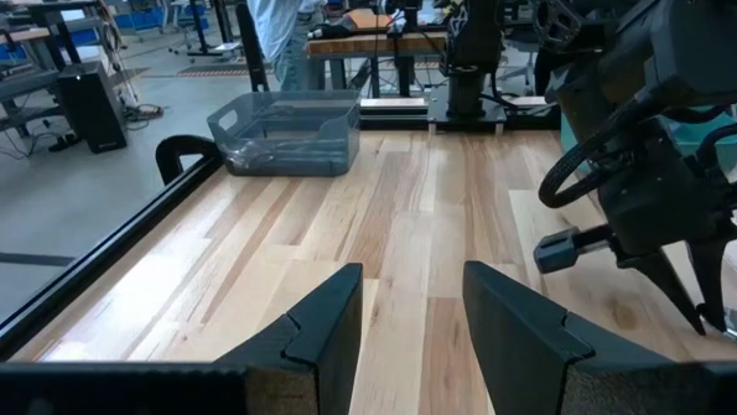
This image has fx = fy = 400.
Estimate depth: the spot at (66, 102). 3.04 m
Could you check if the spot at (427, 35) is closer to the camera than 1 m? no
Which one is farther, camera-wise: the spot at (170, 25) or the spot at (141, 100)? the spot at (170, 25)
